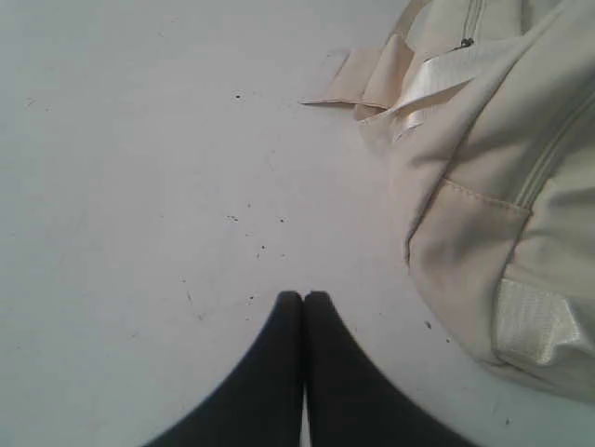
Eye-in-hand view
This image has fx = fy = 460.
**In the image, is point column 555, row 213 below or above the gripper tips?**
above

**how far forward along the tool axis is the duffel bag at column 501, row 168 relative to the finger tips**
around 10.2 centimeters

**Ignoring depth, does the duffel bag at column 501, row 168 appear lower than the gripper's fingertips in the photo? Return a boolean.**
false

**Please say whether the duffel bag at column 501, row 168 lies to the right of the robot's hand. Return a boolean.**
true

